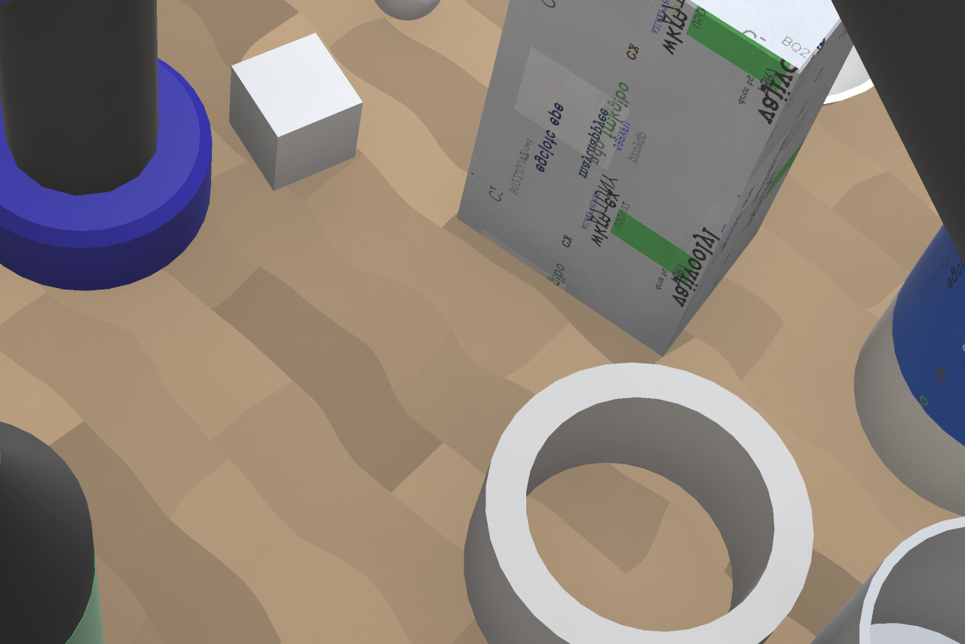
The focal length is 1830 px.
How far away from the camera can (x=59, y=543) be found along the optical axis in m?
0.418

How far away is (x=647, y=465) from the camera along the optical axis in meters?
0.605

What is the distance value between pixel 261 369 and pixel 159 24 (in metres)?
0.147

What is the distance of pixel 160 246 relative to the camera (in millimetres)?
601

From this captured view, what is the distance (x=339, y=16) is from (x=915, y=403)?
0.840 ft

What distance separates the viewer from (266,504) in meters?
0.582

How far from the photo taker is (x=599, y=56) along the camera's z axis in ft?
1.755

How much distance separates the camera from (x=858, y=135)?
690 mm

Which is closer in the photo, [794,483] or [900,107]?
[900,107]

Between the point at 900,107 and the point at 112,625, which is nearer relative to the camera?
the point at 900,107

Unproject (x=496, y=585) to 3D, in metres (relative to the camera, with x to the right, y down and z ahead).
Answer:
(0.004, 0.078, 0.541)

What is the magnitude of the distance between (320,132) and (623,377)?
0.141 m

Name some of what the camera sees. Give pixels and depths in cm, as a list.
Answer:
- cube (294, 111): 61.8 cm

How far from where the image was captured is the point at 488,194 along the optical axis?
62.2 centimetres

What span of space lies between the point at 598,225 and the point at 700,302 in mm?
56

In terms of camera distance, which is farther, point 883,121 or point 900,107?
point 883,121

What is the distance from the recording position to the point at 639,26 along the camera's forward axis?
0.515 m

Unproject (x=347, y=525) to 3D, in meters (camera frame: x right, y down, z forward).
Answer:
(-0.043, 0.065, 0.582)
